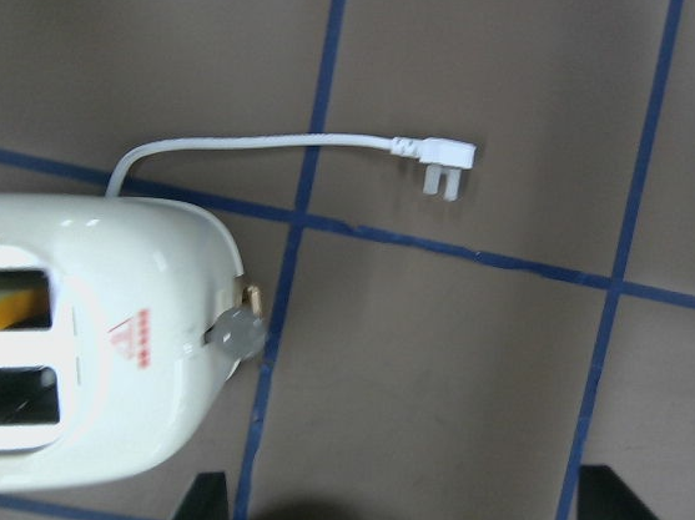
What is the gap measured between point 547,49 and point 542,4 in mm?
30

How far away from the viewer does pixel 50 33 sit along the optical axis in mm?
380

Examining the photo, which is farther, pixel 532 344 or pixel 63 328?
pixel 532 344

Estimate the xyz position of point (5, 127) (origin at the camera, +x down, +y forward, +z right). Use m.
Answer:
(-0.086, 0.381, -0.222)

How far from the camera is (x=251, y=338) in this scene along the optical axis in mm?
258

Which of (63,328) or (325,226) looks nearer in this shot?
(63,328)

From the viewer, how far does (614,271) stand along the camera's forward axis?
1.362ft

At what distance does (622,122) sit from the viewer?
0.410m

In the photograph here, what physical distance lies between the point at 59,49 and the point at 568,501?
1.555ft

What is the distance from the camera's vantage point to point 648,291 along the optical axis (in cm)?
41.8

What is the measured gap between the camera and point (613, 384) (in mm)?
420

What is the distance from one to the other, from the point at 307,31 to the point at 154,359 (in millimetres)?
253

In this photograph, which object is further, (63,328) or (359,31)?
(359,31)

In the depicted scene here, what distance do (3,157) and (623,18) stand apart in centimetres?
43.1

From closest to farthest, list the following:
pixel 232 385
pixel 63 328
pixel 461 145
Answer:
pixel 63 328 < pixel 461 145 < pixel 232 385

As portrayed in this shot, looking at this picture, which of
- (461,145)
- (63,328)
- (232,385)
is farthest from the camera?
(232,385)

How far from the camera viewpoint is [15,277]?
0.244m

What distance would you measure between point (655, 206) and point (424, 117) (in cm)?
17.9

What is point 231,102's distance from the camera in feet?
1.281

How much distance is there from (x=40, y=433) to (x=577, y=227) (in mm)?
351

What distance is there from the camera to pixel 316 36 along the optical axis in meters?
0.392

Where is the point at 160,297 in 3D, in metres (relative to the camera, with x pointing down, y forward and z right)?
(0.015, 0.238, -0.077)

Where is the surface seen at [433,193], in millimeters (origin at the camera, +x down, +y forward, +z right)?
(-44, 388, 58)
